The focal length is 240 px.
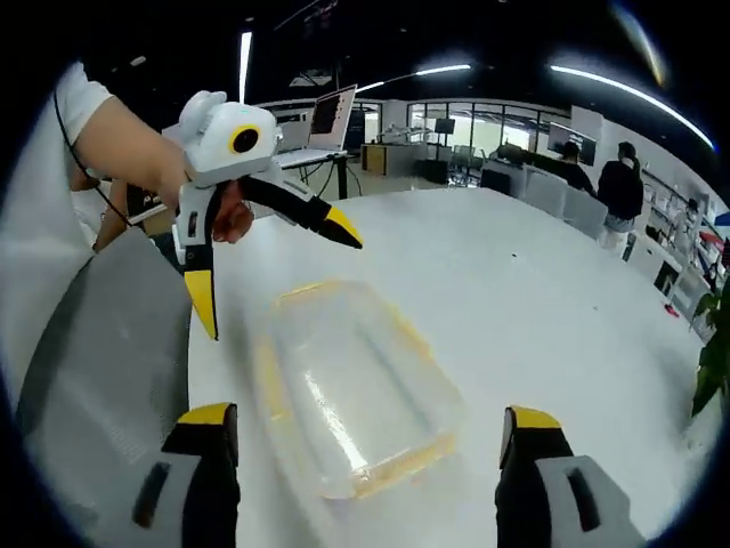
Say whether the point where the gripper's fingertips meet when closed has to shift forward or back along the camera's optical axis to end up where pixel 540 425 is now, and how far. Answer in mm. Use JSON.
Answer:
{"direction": "back", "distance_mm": 58}

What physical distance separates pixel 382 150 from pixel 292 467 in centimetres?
528.2

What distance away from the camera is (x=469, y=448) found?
0.530 feet

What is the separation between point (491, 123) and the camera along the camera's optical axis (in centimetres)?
418.4

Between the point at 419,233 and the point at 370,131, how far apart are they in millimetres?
6458

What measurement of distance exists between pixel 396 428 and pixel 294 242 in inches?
15.76

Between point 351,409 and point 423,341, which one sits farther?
point 423,341

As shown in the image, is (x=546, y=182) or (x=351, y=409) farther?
(x=546, y=182)

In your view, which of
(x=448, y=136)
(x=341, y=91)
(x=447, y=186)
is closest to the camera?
(x=341, y=91)

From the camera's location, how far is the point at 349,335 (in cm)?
27.4

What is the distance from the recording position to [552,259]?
1.436 feet

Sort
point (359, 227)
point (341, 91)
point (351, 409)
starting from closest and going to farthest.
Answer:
point (351, 409)
point (359, 227)
point (341, 91)

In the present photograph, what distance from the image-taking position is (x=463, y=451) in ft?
0.525

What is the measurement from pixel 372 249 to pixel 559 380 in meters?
0.373

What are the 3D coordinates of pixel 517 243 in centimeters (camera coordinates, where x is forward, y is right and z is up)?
(48.9, 36.3, 11.4)

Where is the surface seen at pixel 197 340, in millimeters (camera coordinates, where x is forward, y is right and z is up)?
(255, -222, -65)

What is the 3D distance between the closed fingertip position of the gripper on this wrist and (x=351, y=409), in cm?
9.2

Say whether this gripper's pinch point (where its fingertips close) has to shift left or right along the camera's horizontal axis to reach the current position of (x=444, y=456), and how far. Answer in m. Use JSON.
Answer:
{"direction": "right", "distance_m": 0.054}

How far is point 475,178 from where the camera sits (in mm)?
4588

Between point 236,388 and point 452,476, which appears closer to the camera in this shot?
point 452,476

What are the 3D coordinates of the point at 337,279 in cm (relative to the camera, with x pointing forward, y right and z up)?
(36.3, -4.5, 1.8)

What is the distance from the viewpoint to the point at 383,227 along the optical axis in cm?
52.6

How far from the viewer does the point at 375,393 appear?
0.700 feet

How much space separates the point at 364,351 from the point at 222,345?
17.4 cm

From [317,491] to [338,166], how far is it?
0.975m

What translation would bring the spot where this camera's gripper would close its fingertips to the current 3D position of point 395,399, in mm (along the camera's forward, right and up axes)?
(81, 15, -46)

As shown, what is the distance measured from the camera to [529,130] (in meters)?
3.624
